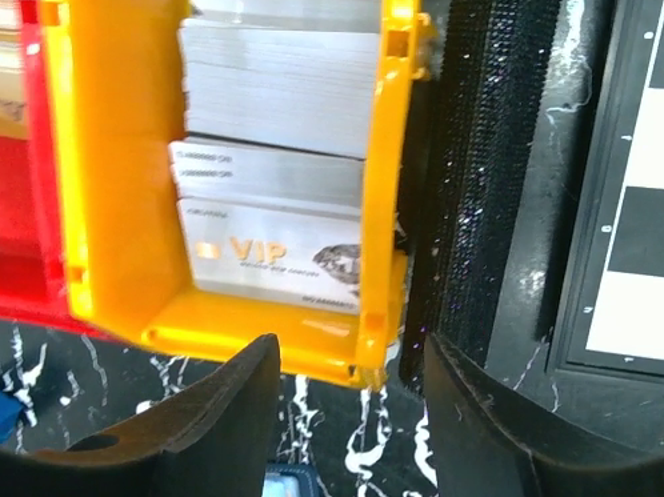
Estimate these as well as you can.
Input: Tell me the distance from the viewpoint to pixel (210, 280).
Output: 262 millimetres
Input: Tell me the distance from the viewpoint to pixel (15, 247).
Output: 296 millimetres
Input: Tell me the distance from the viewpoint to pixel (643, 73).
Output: 188 millimetres
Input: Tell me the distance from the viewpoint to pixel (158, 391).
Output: 309 millimetres
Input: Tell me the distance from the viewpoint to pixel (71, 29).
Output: 177 millimetres
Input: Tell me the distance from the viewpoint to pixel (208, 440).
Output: 79 millimetres
